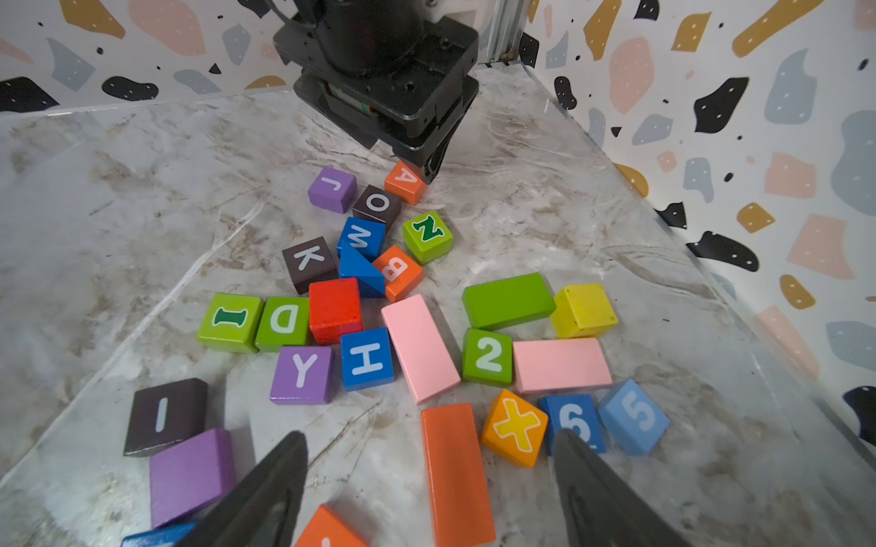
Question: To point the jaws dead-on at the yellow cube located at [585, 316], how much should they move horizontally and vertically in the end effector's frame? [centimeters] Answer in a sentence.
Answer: Aligning the claw with the yellow cube located at [585, 316] in the gripper's frame takes 9.8 centimeters to the right and 2.5 centimeters down.

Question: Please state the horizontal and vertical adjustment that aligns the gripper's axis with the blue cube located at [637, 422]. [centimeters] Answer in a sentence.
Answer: The sideways and vertical offset from the gripper's axis to the blue cube located at [637, 422] is 12.1 centimeters to the right and 6.9 centimeters down.

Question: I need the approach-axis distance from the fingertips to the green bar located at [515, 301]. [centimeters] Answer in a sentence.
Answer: The gripper's remaining advance to be level with the green bar located at [515, 301] is 12.2 centimeters.

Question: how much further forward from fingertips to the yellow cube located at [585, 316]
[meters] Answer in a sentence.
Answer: The gripper's remaining advance to be level with the yellow cube located at [585, 316] is 0.104 meters.

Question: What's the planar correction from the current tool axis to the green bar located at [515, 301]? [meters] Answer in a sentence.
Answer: Aligning the claw with the green bar located at [515, 301] in the tool frame takes 0.057 meters to the right and 0.025 meters down.

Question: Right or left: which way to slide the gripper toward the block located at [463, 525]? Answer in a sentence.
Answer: With the gripper as reference, the block located at [463, 525] sits to the right.

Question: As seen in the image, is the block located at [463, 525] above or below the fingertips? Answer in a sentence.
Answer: In the image, the block located at [463, 525] is below the fingertips.

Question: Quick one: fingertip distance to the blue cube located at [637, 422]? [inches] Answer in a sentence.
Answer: Measured at the fingertips, my distance to the blue cube located at [637, 422] is 6.0 inches.

